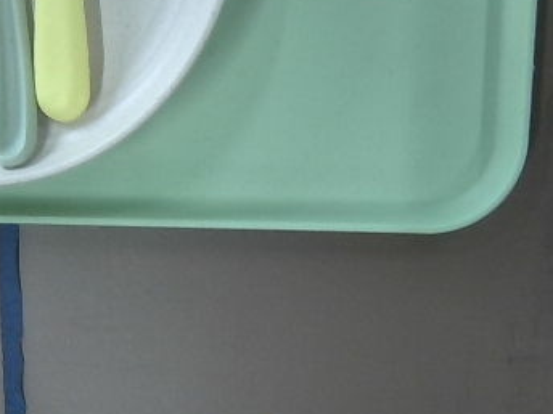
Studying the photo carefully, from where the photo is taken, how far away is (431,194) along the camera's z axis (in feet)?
0.959

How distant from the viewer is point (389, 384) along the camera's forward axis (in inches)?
11.96

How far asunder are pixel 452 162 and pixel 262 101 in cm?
7.7

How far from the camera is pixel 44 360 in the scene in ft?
1.017

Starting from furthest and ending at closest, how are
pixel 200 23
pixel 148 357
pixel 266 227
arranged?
pixel 148 357
pixel 266 227
pixel 200 23

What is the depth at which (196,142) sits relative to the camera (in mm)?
295

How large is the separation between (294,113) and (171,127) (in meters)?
0.049

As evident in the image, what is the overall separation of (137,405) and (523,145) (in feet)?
0.609

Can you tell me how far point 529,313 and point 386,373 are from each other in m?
0.060

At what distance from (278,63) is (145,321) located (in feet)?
0.387

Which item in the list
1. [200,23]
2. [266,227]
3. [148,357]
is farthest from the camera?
[148,357]

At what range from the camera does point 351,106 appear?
29.2 centimetres

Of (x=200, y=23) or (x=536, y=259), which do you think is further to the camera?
(x=536, y=259)

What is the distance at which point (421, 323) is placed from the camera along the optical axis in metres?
0.300

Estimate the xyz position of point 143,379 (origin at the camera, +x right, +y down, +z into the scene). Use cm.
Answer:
(-5.6, 7.3, 30.9)

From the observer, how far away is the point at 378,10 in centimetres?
28.7

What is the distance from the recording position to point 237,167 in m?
0.295

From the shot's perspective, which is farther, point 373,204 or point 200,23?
point 373,204

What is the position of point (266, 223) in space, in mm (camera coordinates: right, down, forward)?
(-4, 7, 287)

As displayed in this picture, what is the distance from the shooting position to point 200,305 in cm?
30.4

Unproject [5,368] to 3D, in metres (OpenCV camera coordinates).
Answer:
(-0.116, 0.069, 0.311)

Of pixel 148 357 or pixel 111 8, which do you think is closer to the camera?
pixel 111 8

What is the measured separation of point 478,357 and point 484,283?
0.030 metres
